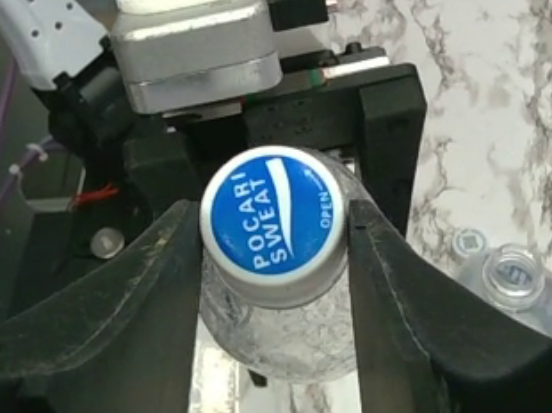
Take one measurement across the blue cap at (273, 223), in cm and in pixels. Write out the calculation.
Physical span ≈ 3.2 cm
Opposite edges: (273, 146), (273, 307)
Span in the image = 307 - 146 = 161 px
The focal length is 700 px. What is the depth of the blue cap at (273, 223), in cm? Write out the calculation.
Depth = focal length × physical span / span in the image = 700 × 3.2 / 161 = 13.9 cm
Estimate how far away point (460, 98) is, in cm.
67.3
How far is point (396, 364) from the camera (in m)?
0.071
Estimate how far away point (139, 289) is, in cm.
9.6
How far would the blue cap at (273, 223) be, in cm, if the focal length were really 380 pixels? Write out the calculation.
Depth = focal length × physical span / span in the image = 380 × 3.2 / 161 = 7.6 cm
